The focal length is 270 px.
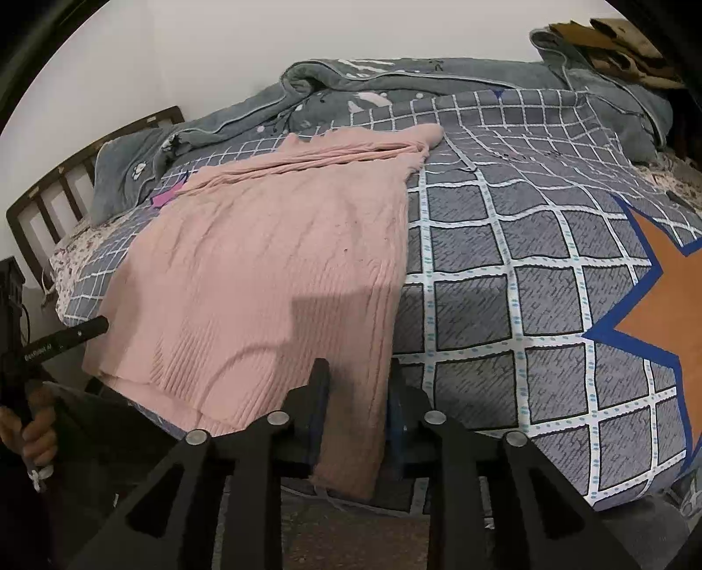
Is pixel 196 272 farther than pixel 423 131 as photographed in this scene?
No

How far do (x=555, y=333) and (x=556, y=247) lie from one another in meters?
0.05

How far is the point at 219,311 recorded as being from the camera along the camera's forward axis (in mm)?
153

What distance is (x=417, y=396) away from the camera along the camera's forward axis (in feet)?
0.29

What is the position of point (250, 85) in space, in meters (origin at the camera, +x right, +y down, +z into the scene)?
(-0.436, -0.882, 0.794)

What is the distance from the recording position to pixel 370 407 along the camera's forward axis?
0.330 ft

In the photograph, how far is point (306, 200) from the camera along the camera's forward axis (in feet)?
0.65

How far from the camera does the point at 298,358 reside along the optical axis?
12.3 centimetres

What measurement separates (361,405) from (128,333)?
0.647 ft

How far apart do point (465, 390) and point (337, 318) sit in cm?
6.7

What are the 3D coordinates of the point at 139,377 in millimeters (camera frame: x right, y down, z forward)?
(-147, 53, 134)

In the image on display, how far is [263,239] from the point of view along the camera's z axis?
18.0 centimetres

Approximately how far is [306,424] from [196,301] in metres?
0.14

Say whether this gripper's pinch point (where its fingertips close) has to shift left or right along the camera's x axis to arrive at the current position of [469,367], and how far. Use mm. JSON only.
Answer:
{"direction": "right", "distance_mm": 47}

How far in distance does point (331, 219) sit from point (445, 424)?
5.50 inches

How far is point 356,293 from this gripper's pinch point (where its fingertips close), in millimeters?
39

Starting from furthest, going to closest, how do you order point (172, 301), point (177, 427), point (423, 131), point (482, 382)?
point (423, 131) > point (172, 301) > point (177, 427) > point (482, 382)

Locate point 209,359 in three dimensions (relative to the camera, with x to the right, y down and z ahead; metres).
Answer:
(-0.083, 0.034, 0.134)

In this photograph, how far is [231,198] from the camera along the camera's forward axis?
0.25m

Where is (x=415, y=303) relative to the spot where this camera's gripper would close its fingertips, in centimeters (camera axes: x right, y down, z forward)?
(2.7, -3.4, -0.2)

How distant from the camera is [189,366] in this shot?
13.3cm

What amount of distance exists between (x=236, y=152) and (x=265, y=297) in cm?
53.4

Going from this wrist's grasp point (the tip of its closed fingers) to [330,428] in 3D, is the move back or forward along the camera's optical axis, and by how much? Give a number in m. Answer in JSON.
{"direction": "back", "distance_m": 0.029}

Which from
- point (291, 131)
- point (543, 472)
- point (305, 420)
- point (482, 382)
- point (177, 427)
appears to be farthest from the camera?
point (291, 131)

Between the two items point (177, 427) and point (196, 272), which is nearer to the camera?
point (177, 427)

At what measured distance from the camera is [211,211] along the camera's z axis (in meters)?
0.23

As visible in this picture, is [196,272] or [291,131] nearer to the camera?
[196,272]
